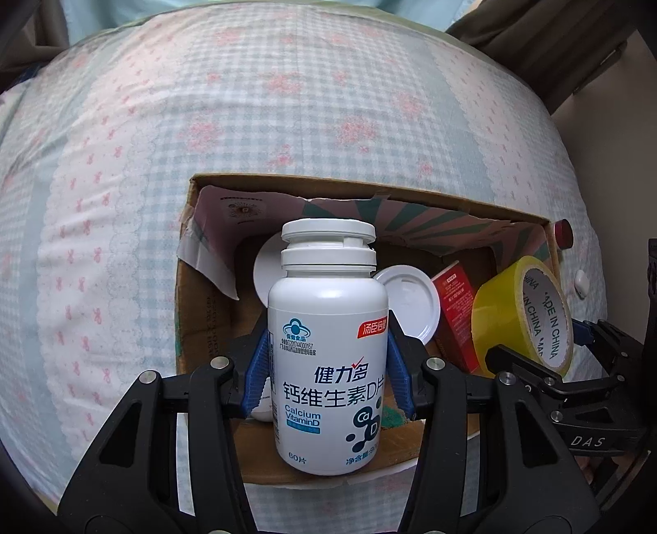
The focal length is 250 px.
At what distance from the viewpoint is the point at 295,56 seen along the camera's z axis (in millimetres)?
272

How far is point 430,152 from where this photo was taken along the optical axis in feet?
0.920

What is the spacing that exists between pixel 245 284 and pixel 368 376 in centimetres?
14.3

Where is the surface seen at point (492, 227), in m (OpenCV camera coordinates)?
(0.147, -0.023, 0.192)

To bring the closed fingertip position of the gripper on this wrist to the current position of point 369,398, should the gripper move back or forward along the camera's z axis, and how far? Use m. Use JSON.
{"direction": "back", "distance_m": 0.042}

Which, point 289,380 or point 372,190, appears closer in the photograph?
point 289,380

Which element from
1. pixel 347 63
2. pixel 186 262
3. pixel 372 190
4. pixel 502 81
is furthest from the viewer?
pixel 502 81

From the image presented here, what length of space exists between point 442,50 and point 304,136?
1.377 feet

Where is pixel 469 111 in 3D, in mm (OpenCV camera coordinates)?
(239, -239, 328)

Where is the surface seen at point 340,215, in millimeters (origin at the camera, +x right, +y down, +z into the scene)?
(8, -26, 168)

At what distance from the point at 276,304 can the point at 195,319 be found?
62 mm

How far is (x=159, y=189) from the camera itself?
20.4cm

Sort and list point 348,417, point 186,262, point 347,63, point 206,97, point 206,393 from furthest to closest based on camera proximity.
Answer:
point 347,63, point 206,97, point 186,262, point 348,417, point 206,393

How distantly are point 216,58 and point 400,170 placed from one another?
295 millimetres

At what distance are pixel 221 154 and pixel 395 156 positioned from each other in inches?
7.43

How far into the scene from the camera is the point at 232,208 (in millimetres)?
150

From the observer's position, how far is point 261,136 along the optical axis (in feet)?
0.775

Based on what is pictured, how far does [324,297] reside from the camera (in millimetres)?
88

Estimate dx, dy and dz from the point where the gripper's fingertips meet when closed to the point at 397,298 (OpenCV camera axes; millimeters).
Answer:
(51, -1, 51)

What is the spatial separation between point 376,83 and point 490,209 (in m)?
0.244

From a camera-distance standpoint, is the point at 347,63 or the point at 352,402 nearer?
the point at 352,402

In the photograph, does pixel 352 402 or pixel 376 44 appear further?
pixel 376 44

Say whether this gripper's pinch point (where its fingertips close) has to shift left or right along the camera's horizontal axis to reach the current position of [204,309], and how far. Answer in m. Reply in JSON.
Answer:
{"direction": "left", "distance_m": 0.073}

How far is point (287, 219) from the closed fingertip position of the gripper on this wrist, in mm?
75

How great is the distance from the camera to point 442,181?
27.5 centimetres

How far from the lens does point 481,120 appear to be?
0.332 meters

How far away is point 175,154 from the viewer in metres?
0.213
